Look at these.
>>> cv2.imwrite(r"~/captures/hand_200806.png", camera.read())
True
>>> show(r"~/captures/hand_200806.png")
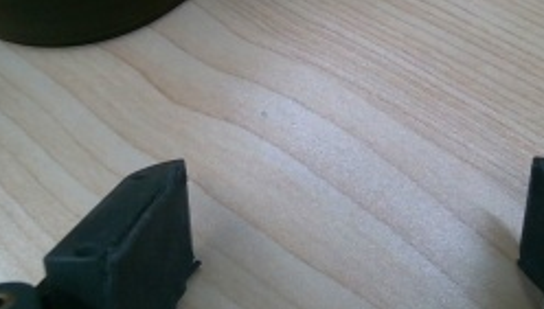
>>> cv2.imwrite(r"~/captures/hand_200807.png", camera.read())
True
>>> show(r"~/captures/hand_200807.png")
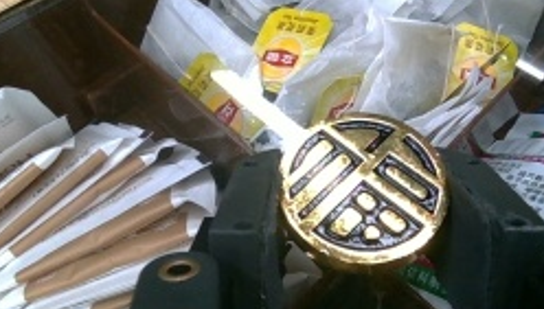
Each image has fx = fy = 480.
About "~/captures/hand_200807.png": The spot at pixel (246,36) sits 17 centimeters from the camera.
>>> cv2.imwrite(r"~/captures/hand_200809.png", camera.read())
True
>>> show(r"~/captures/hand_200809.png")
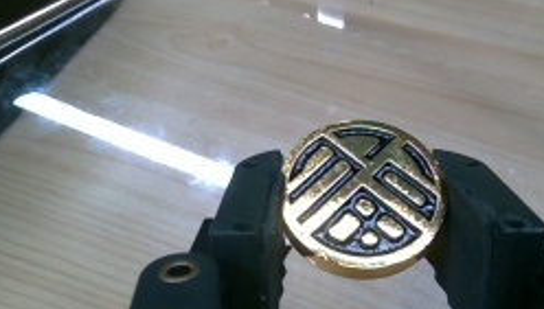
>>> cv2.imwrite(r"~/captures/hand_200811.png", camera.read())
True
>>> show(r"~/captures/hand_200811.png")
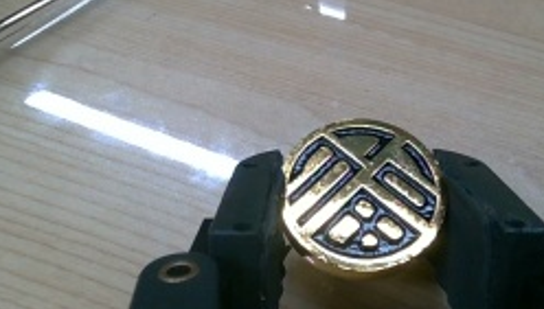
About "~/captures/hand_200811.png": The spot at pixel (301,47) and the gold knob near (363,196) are 8 centimeters apart.
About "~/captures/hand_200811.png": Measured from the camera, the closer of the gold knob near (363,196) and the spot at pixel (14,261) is the gold knob near (363,196).
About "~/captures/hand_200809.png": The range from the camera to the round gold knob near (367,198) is 9 centimeters.
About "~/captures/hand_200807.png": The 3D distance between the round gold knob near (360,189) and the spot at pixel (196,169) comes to 7 centimeters.
